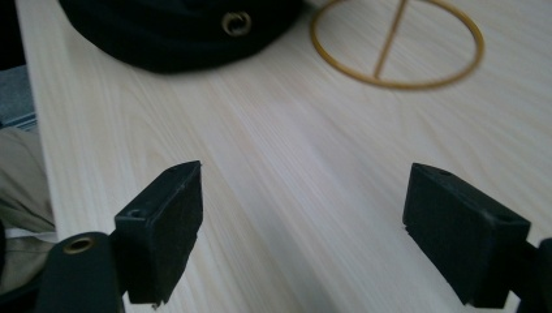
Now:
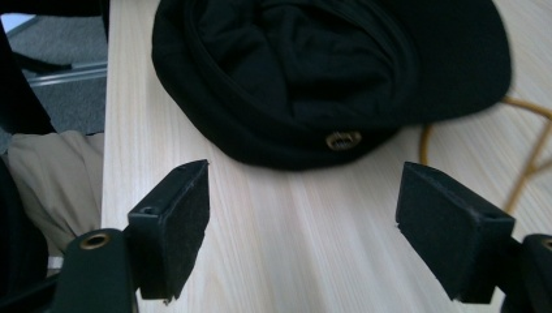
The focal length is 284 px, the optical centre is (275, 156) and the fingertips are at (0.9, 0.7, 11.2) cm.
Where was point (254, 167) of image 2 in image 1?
[174, 74]
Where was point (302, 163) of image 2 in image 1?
[212, 57]
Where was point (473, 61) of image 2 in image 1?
out of view
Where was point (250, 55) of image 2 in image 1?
out of view
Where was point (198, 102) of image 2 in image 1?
[109, 26]
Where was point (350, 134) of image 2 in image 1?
[240, 15]
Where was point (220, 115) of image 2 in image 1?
[130, 31]
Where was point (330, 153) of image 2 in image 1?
[231, 40]
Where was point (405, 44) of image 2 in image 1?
out of view
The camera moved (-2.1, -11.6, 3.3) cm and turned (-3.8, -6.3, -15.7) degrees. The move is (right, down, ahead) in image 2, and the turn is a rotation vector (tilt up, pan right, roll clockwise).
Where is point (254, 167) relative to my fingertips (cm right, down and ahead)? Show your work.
Match in image 1: (174, 74)
Lens distortion: small
Corrected for the turn = (174, 74) rotated by (3.8, 6.3, 15.7) degrees = (234, 36)
Disparity in y = 36 − 167 = -131 px
Pixels from centre = 36 − 156 = -120 px
Depth = (focal length × move down − pixels from centre × move ahead) / disparity = (284 × (-11.6) − (-120) × 3.3) / (-131) = (-3294.4 − (-396)) / (-131) = -2898.4 / (-131) = 22.1 cm
Right of the camera = (x − centre x) × depth / focal length = (254 − 275) × 22.1 / 284 = -1.6 cm
Down from the camera = (y − centre y) × depth / focal length = (167 − 156) × 22.1 / 284 = 0.9 cm
From the fingertips = (right, down, depth) − fingertips = (-1.6, 0.9, 22.1) − (0.9, 0.7, 11.2) = (-2.5, 0.2, 10.9) cm
Between the fingers? no
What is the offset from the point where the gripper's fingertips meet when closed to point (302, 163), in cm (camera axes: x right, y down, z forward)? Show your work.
Match in image 1: (212, 57)
Lens distortion: small
Corrected for the turn = (212, 57) rotated by (3.8, 6.3, 15.7) degrees = (274, 28)
Disparity in y = 28 − 163 = -135 px
Pixels from centre = 28 − 156 = -128 px
Depth = (focal length × move down − pixels from centre × move ahead) / disparity = (284 × (-11.6) − (-128) × 3.3) / (-135) = (-3294.4 − (-422.4)) / (-135) = -2872 / (-135) = 21.3 cm
Right of the camera = (x − centre x) × depth / focal length = (302 − 275) × 21.3 / 284 = 2.0 cm
Down from the camera = (y − centre y) × depth / focal length = (163 − 156) × 21.3 / 284 = 0.5 cm
From the fingertips = (right, down, depth) − fingertips = (2.0, 0.5, 21.3) − (0.9, 0.7, 11.2) = (1.1, -0.2, 10.1) cm
Between the fingers? no
